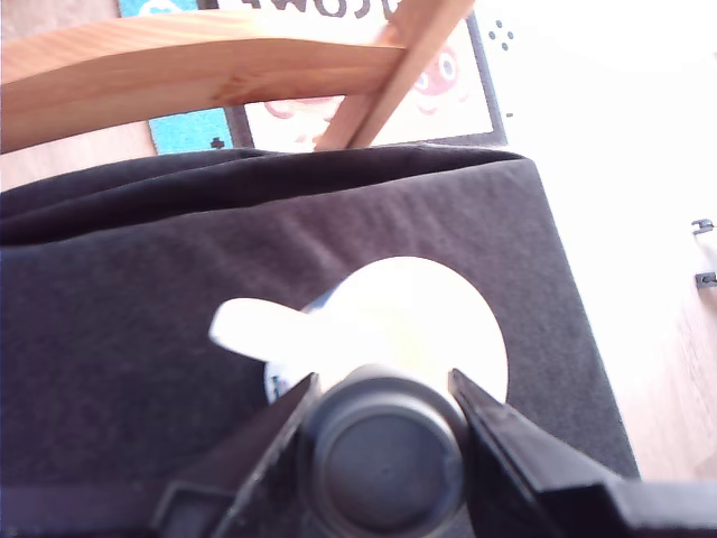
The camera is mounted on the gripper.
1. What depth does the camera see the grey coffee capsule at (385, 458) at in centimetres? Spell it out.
nine centimetres
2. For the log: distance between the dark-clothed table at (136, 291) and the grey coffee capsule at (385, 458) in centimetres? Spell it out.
seventeen centimetres
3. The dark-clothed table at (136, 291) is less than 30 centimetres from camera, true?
yep
